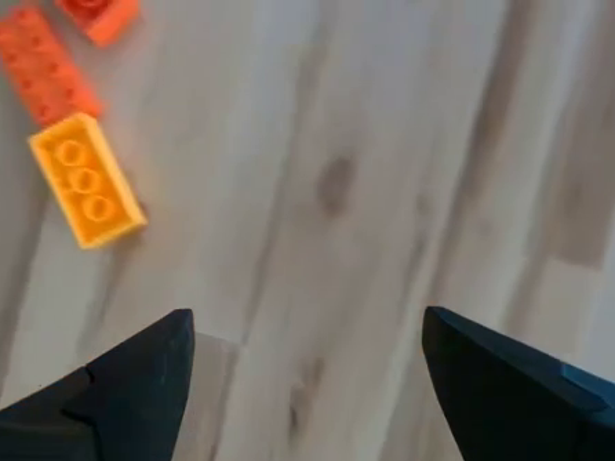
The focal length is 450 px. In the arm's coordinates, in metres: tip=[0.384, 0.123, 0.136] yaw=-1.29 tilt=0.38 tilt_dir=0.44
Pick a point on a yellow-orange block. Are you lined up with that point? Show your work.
Yellow-orange block: at (71, 146)
Spot straight below the gripper: (304, 285)
Gap right in the image ≈ -0.125 m
Gap up in the image ≈ 0.073 m
Image right, in the arm's axes = (cos(yaw), sin(yaw)) = (cos(-1.29), sin(-1.29)) = (0.277, -0.961)
Image up, in the arm's axes = (-sin(yaw), cos(yaw)) = (0.961, 0.277)
Move = gap right × image right + gap up × image up = -0.125 × (0.277, -0.961) + 0.073 × (0.961, 0.277) = (0.036, 0.140) m
Goal = tip + move = (0.384, 0.123) + (0.036, 0.140) = (0.420, 0.263) m
Length of the move = √(0.036² + 0.140²) = 0.145 m
Lined up (within 0.02 m)? 0.145 ≥ 0.02, so no
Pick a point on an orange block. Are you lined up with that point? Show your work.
Orange block: at (48, 82)
Spot straight below the gripper: (304, 285)
Gap right in the image ≈ -0.139 m
Gap up in the image ≈ 0.110 m
Image right, in the arm's axes = (cos(yaw), sin(yaw)) = (cos(-1.29), sin(-1.29)) = (0.277, -0.961)
Image up, in the arm's axes = (-sin(yaw), cos(yaw)) = (0.961, 0.277)
Move = gap right × image right + gap up × image up = -0.139 × (0.277, -0.961) + 0.110 × (0.961, 0.277) = (0.067, 0.164) m
Goal = tip + move = (0.384, 0.123) + (0.067, 0.164) = (0.451, 0.287) m
Length of the move = √(0.067² + 0.164²) = 0.177 m
Lined up (within 0.02 m)? 0.177 ≥ 0.02, so no
